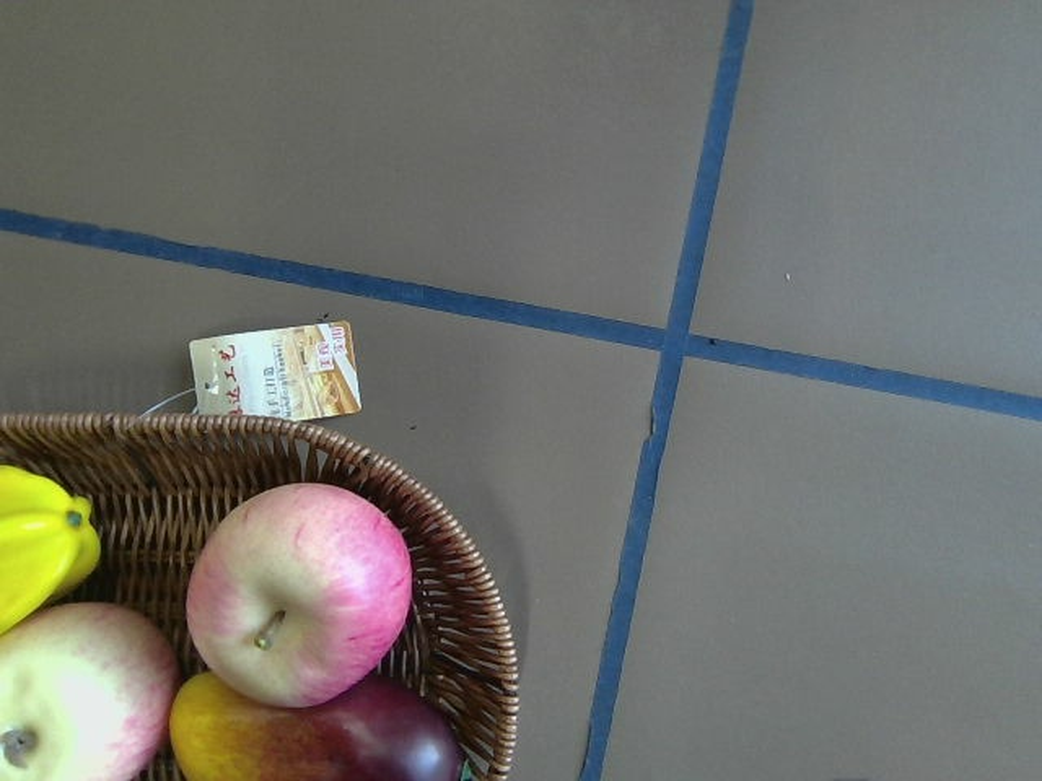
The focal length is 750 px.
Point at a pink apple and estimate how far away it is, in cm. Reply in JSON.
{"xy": [302, 576], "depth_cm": 26.3}
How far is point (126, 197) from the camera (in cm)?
34.7
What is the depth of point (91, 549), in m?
0.31
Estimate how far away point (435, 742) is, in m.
0.29
